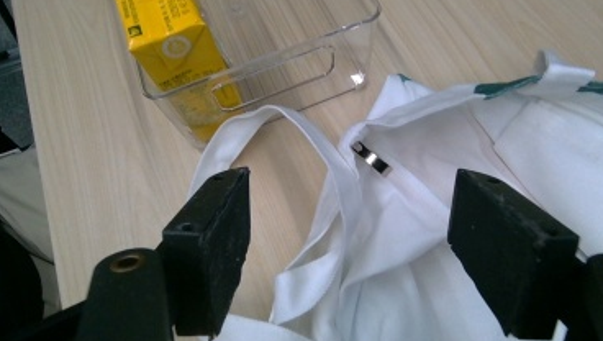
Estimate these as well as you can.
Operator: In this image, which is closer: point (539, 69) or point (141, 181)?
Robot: Point (539, 69).
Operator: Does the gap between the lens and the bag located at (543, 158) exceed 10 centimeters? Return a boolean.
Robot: True
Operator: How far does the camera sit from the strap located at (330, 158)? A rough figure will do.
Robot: 20 centimeters.
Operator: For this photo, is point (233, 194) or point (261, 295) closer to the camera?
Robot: Point (233, 194).
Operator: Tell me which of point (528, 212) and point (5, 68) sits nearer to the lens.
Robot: Point (528, 212).
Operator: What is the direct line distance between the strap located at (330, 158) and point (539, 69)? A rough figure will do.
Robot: 14 centimeters.
